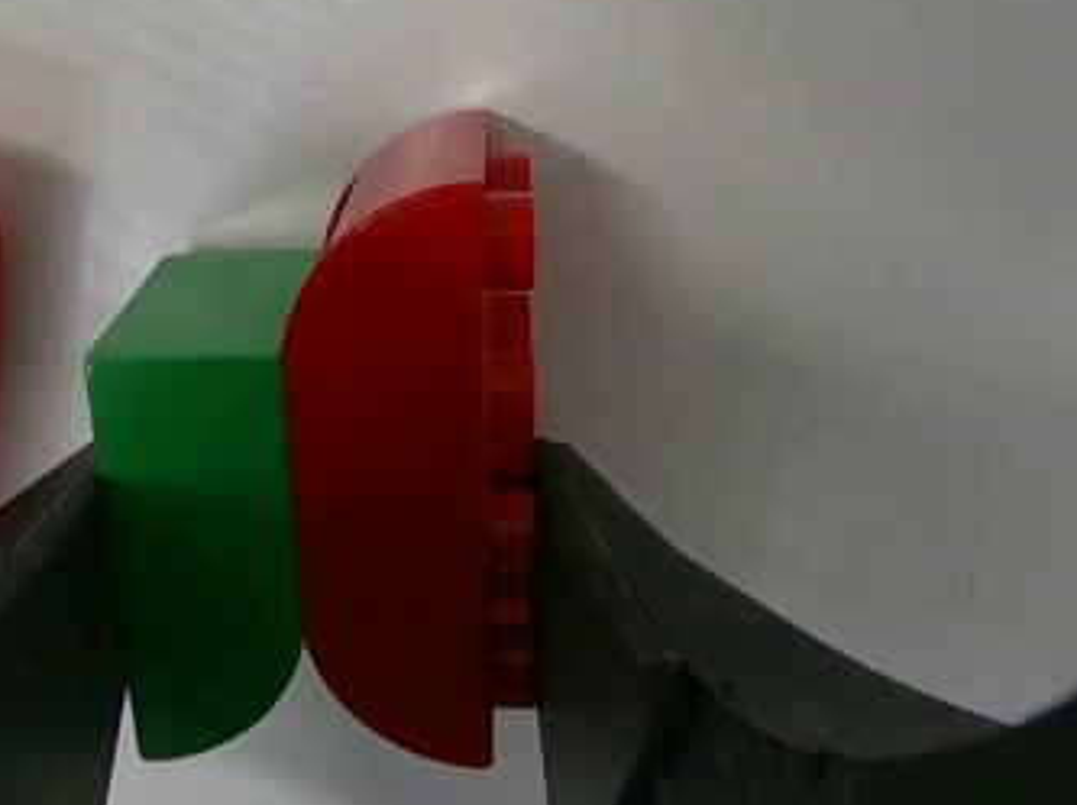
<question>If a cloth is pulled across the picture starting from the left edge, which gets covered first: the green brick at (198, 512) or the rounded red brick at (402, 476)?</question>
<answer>the green brick</answer>
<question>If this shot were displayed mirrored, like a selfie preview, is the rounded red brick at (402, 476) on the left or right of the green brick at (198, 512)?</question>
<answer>left</answer>
